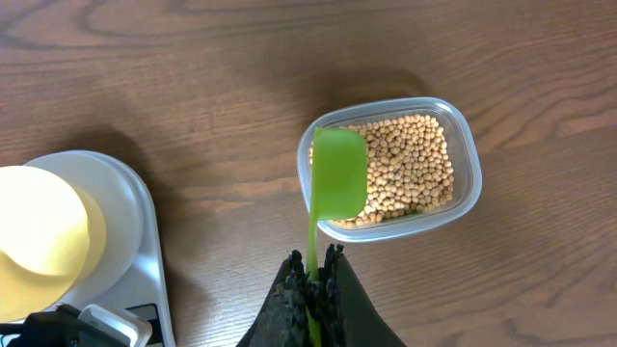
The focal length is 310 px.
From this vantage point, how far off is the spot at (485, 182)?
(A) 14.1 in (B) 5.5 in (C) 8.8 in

(A) 14.1 in

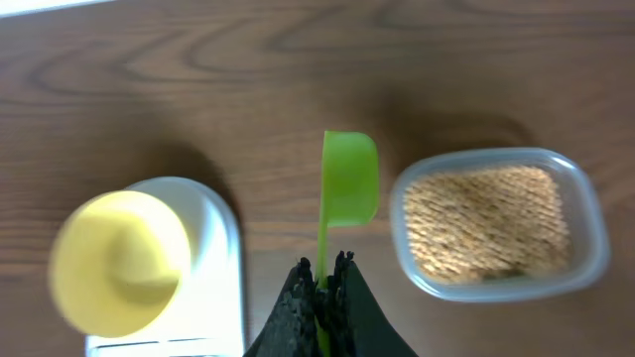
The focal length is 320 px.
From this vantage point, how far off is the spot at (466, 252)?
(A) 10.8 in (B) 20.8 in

(A) 10.8 in

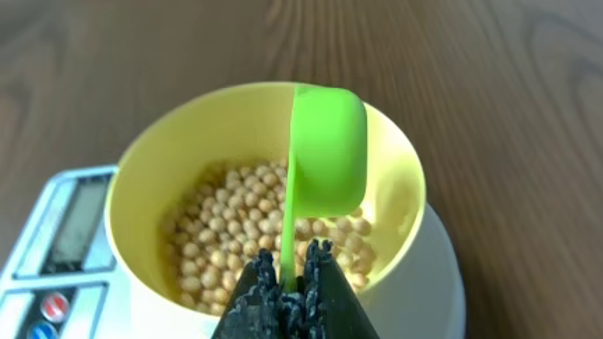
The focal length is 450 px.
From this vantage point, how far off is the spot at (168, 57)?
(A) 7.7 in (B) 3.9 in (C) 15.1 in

(C) 15.1 in

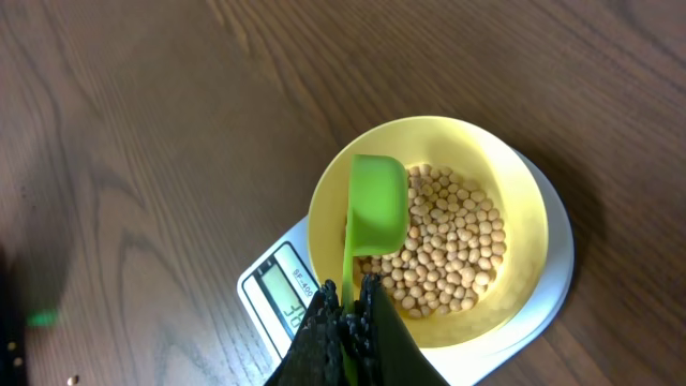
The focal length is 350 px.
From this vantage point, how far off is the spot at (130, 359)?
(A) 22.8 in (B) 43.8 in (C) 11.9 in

(C) 11.9 in

